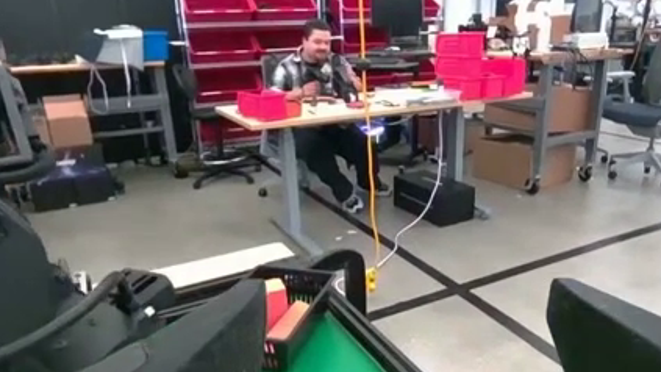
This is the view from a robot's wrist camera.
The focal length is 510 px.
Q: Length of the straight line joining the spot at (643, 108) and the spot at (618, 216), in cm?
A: 96.0
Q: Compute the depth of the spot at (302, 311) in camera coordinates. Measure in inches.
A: 22.7
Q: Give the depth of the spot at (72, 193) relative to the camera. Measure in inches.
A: 147.9
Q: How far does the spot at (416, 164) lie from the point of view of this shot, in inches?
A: 163.3
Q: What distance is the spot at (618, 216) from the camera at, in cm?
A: 309.0
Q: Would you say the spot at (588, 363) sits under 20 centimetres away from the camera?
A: Yes
